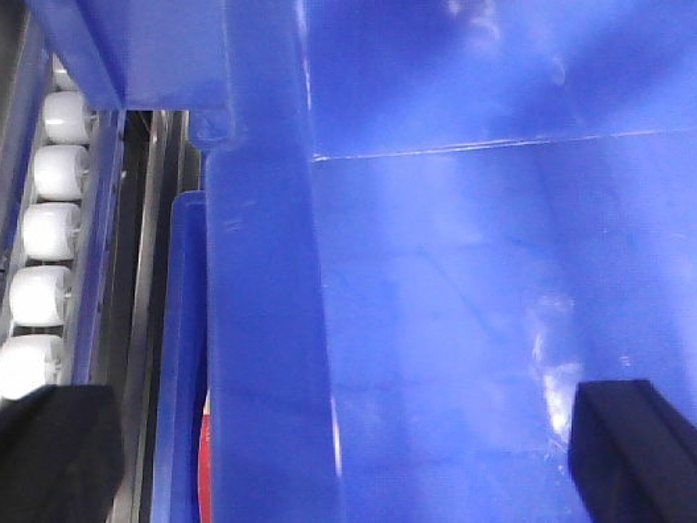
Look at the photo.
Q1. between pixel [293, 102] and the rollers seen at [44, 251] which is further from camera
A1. The rollers seen at [44, 251] lies farther out.

